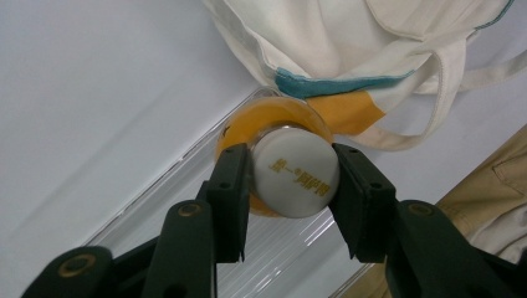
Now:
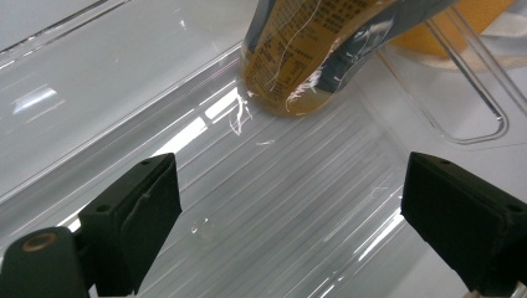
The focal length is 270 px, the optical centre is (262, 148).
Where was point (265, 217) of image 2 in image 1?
[250, 228]
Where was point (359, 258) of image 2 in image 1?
[306, 245]
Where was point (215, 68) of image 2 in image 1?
[211, 144]
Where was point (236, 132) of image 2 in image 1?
hidden
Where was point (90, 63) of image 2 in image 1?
[137, 151]
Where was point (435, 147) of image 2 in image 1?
hidden
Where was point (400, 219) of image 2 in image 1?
[332, 221]
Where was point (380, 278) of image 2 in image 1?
[319, 255]
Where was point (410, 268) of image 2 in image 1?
[338, 248]
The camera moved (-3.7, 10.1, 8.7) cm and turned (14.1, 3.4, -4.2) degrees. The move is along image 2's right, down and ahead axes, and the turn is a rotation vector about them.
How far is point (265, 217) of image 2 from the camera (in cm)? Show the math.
Match in image 1: (250, 228)
Lens distortion: small
Corrected for the turn = (250, 228) rotated by (-14.1, -3.4, 4.2) degrees = (222, 306)
Shift in y = 306 − 217 = 89 px
Pixels from centre = 306 − 148 = 158 px
Depth = (focal length × move down − pixels from centre × move ahead) / shift = (270 × 10.1 − 158 × 8.7) / 89 = (2727 − 1374.6) / 89 = 1352.4 / 89 = 15.2 cm
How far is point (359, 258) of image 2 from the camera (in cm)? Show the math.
Match in image 1: (306, 245)
Lens distortion: small
Corrected for the turn = (306, 245) rotated by (-14.1, -3.4, 4.2) degrees = (284, 331)
Shift in x = 284 − 359 = -75 px
Pixels from centre = 284 − 262 = 22 px
Depth = (focal length × move right − pixels from centre × move ahead) / shift = (270 × (-3.7) − 22 × 8.7) / (-75) = (-999 − 191.4) / (-75) = -1190.4 / (-75) = 15.9 cm
